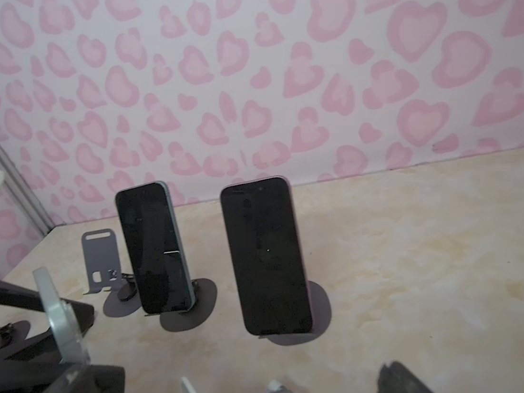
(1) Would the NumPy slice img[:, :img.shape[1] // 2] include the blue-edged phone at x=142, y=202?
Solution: Yes
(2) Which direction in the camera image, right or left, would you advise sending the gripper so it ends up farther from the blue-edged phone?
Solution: Right
